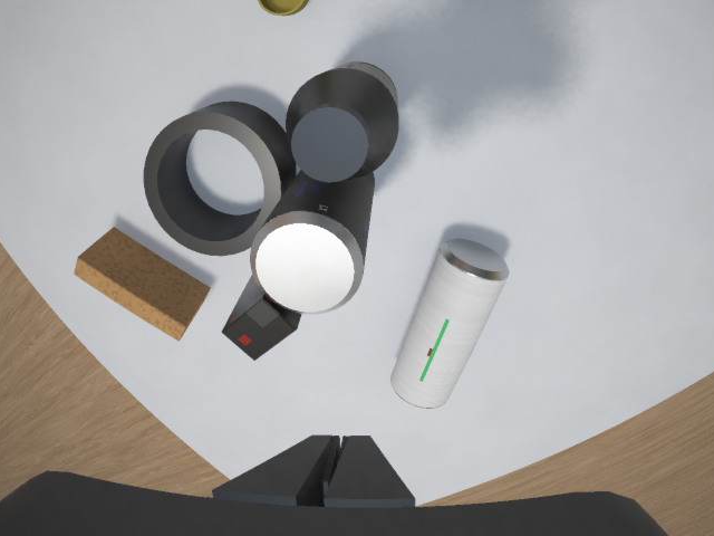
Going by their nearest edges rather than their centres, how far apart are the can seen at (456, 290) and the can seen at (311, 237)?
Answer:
6 centimeters
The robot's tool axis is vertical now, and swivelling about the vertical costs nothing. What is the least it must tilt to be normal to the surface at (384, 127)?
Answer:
63 deg
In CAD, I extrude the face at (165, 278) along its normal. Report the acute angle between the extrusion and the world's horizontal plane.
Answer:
0 deg
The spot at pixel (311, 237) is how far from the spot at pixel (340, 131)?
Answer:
5 centimeters
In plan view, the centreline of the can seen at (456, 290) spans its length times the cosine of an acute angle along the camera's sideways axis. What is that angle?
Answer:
76 deg
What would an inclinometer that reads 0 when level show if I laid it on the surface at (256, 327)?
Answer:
0 deg
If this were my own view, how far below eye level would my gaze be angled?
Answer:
61 deg
